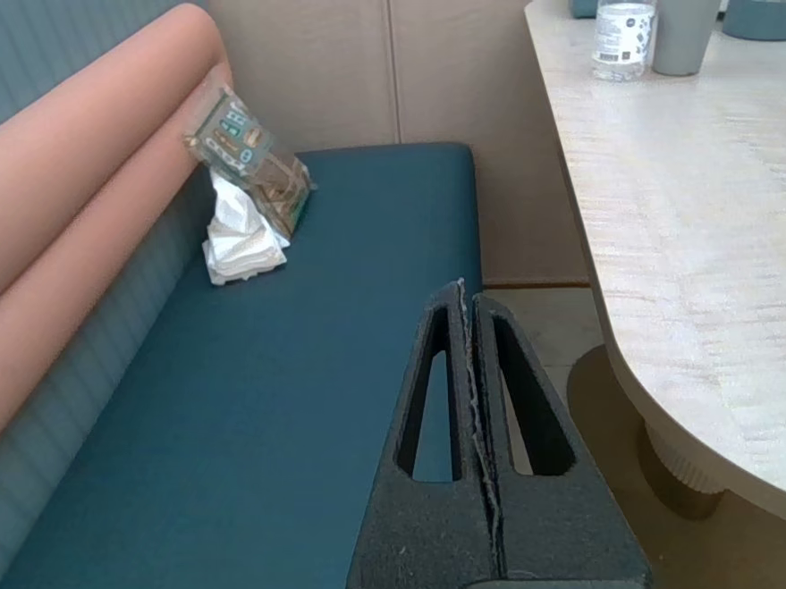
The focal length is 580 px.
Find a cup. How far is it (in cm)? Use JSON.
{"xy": [672, 54], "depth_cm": 75.0}
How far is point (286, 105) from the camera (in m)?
1.363
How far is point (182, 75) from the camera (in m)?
0.935
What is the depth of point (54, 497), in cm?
67.9
